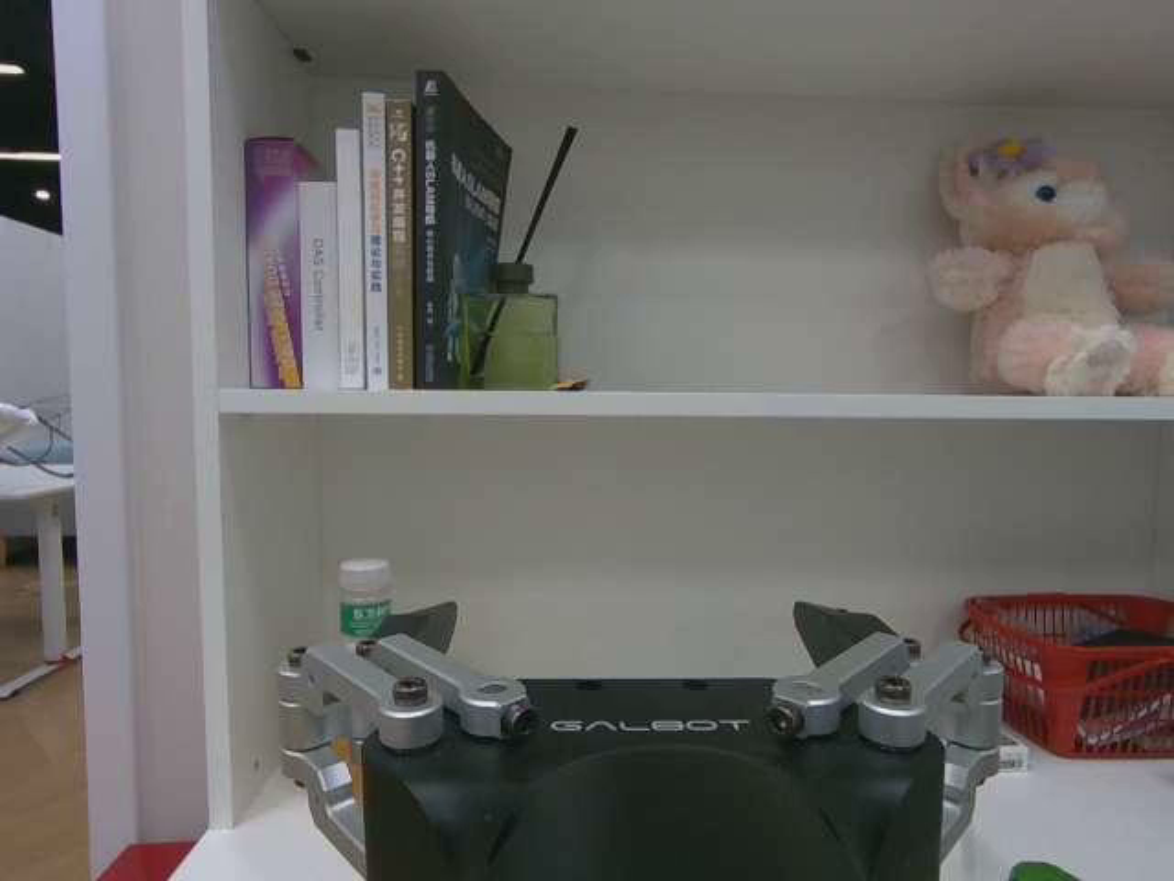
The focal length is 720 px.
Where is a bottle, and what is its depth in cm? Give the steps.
Location: (364, 579)
Opposite edges: (342, 600), (389, 600)
Size in the image = 389 − 342 = 47 px
Actual size ≈ 3.7 cm
Distance from the camera = focal length × actual size ÷ size in the image = 720 × 3.7 ÷ 47 = 56.7 cm
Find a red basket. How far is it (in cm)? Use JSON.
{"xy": [1083, 702], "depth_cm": 66.7}
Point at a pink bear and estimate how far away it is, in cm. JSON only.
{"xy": [1037, 276], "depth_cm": 69.9}
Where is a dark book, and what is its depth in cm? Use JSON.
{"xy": [463, 156], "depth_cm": 63.5}
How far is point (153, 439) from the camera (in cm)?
77.5
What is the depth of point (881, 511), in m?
0.823
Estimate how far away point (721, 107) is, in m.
0.776
